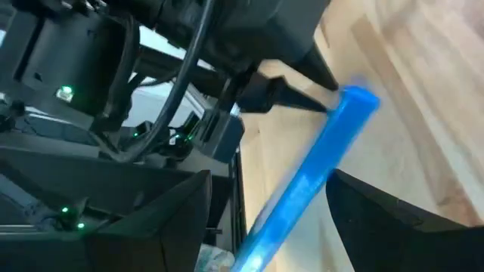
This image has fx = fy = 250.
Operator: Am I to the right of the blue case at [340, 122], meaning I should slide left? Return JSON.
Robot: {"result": false}
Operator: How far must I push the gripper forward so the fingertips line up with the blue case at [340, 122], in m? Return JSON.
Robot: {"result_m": 0.049}
